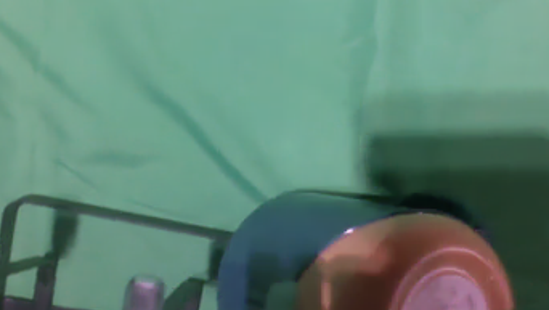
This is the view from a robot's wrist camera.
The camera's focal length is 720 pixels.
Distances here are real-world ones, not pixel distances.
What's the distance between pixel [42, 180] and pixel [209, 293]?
10.5 centimetres
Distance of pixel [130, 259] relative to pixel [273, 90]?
11.6 centimetres
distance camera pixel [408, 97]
36.8 centimetres
